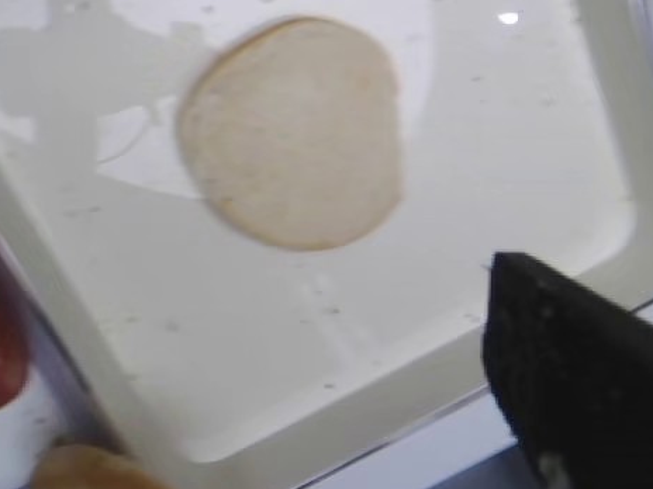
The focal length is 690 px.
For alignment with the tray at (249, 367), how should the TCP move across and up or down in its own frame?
Right by 0.7cm, down by 12.1cm.

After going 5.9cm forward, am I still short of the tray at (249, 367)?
Yes.

